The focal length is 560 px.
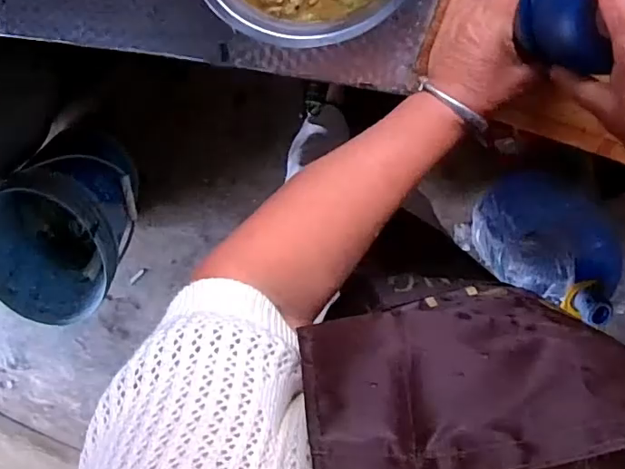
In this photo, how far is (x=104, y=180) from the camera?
3.500 feet

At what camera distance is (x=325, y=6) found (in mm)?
410

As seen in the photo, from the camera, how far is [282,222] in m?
0.34

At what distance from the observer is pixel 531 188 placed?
3.409 ft

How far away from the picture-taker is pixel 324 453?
0.20 meters

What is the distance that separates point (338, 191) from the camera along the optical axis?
35.0 centimetres

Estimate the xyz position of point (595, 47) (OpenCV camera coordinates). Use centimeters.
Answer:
(18.0, -12.1, 31.0)

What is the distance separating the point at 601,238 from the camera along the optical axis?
95.0 cm

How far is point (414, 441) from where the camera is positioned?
0.20 meters

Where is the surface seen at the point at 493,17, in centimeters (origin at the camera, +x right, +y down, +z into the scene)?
(12.7, -15.6, 36.2)

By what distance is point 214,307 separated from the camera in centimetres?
28.9
